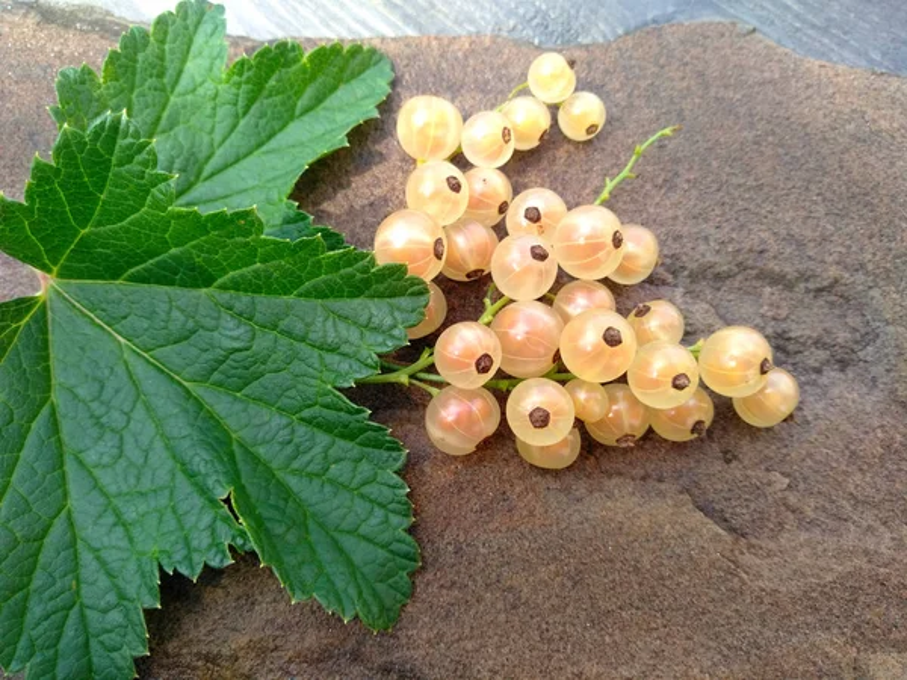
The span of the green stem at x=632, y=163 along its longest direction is 0.015 meters.
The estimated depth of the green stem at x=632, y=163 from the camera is 0.175 meters.
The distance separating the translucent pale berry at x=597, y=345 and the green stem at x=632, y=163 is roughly 0.035 meters.
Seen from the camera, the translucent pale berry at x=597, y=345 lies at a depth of 0.152 meters.
